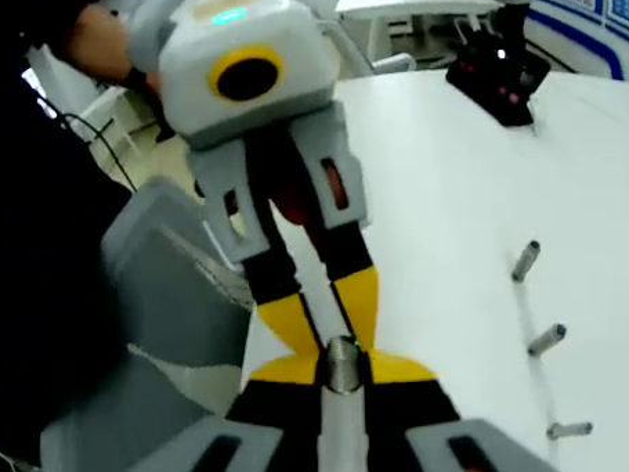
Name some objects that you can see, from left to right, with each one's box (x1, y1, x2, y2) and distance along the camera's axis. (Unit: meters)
- gray chair: [319, 21, 416, 76], 0.684 m
- black electronic device: [445, 32, 550, 127], 0.466 m

